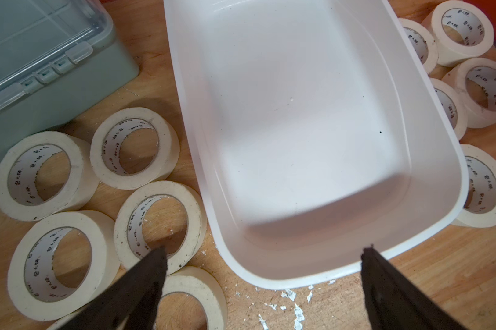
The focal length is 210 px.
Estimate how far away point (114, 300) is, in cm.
6.6
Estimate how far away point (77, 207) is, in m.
0.30
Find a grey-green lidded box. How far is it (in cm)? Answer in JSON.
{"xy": [28, 43], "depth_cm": 20.3}
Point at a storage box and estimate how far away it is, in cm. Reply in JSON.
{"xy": [282, 98], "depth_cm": 36.3}
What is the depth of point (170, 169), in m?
0.32
